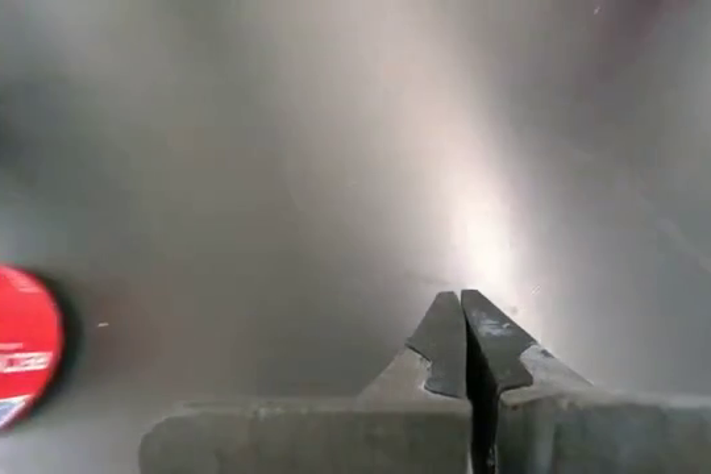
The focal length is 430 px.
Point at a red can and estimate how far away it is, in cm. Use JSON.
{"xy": [8, 349], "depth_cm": 13.7}
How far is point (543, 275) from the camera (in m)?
0.186
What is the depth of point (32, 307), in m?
0.150
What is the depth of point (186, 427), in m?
0.034
